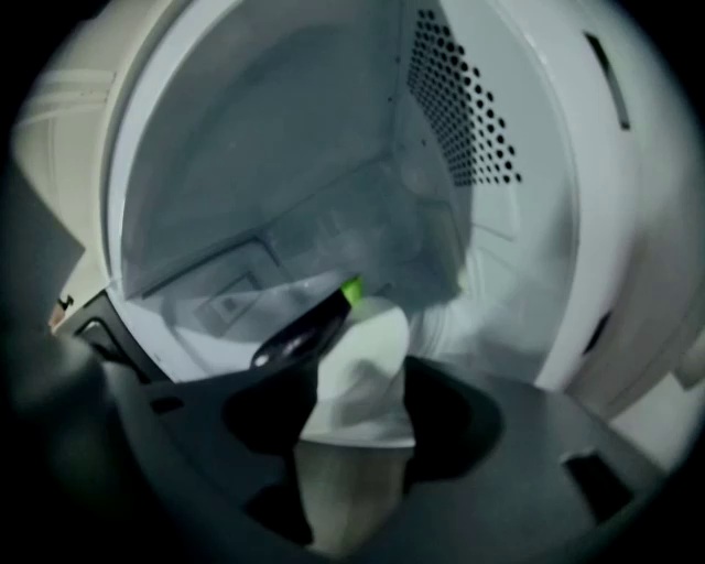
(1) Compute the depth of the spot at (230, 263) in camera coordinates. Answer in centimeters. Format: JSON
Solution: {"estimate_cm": 23.5}
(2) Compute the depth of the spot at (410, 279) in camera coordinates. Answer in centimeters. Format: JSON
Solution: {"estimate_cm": 21.4}
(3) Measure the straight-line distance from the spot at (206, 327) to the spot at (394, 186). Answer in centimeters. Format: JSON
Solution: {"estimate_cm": 34.2}
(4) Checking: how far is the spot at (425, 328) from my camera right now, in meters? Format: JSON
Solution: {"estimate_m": 0.131}
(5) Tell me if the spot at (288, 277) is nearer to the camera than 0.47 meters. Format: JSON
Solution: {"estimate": true}
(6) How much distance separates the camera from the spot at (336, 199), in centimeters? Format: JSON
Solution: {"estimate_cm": 25.4}
